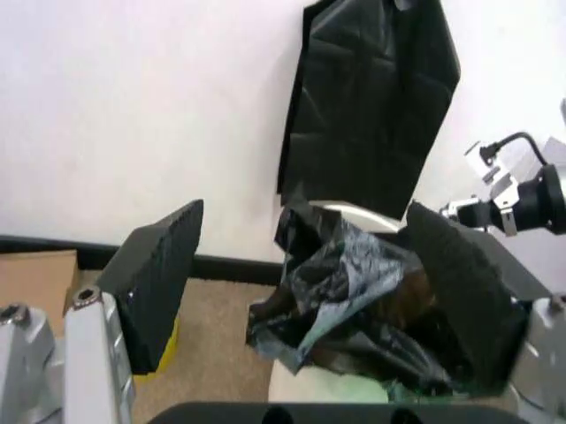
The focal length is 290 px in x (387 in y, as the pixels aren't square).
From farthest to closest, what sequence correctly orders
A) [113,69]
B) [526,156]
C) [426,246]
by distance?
[526,156]
[113,69]
[426,246]

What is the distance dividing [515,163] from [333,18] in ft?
1.873

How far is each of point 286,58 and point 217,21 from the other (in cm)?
12.3

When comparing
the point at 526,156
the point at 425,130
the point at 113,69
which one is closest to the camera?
the point at 113,69

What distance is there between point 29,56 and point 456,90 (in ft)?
2.512

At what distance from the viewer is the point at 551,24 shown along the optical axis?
1.882 feet

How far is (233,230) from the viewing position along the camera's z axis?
25.09 inches

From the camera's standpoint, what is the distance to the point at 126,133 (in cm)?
50.6

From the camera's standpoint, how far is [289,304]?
11.46 inches

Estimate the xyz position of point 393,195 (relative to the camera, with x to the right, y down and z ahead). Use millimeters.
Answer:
(243, -31, 630)

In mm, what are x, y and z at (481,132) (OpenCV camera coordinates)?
(452, -140, 653)

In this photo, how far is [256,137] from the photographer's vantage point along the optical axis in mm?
556

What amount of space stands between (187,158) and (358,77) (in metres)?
0.334

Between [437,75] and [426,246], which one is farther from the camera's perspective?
[437,75]

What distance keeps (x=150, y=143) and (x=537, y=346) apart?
557mm

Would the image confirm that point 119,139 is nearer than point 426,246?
No

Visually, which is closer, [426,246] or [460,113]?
[426,246]

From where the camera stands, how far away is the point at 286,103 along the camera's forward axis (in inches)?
21.27

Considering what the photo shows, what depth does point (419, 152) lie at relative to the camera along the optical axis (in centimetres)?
58.9

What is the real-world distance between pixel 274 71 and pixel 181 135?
7.52 inches

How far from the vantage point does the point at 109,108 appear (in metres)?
0.483

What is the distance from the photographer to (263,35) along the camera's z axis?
0.483 metres

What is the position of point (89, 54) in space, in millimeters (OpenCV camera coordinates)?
(-304, -189, 445)
